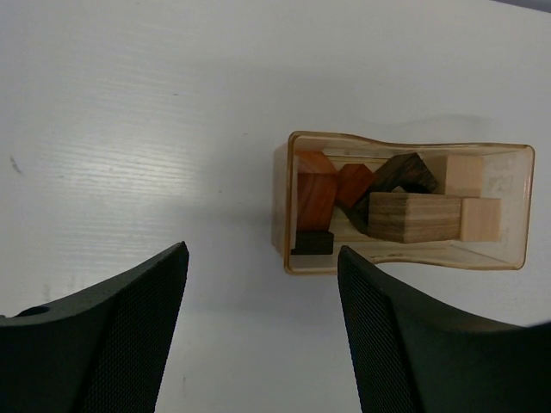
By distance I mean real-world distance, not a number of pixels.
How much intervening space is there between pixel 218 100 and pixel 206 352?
0.600 ft

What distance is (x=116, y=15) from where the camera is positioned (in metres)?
0.218

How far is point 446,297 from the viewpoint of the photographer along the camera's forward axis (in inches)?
10.99

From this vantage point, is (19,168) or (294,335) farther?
(294,335)

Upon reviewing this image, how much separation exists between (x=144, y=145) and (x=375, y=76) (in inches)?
6.92

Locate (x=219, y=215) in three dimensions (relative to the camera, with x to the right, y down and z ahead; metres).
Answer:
(-0.039, 0.005, 0.242)

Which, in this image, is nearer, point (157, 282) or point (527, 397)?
point (527, 397)

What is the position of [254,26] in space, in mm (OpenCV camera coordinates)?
(-14, -127, 234)

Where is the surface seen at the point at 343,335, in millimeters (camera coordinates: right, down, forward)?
(55, 100, 267)

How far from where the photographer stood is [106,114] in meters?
0.223

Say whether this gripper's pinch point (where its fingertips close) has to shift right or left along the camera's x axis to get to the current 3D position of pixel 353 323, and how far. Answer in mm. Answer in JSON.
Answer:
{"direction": "right", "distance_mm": 33}

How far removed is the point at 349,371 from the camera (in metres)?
0.270

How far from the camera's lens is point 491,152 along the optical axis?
0.891 ft

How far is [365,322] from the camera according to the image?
0.101m

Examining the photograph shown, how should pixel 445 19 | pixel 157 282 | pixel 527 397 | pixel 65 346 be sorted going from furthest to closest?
pixel 445 19 > pixel 157 282 > pixel 65 346 > pixel 527 397

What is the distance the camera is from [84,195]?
22.5 centimetres

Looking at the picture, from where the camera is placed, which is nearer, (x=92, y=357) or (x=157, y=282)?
(x=92, y=357)

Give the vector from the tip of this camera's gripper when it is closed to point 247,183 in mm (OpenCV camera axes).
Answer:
(-13, -36, 94)

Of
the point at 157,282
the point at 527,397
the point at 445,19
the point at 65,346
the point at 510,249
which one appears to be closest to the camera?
the point at 527,397

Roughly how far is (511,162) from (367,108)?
0.135 m

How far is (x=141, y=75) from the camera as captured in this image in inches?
8.84

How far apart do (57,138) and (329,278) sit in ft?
0.703

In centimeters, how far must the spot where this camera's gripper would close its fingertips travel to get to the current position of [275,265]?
10.6

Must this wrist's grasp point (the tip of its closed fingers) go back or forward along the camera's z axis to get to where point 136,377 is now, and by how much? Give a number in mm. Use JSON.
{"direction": "back", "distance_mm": 54}

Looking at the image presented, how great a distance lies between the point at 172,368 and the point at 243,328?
59 millimetres

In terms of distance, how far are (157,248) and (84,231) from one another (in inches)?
1.93

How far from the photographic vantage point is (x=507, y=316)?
0.291 metres
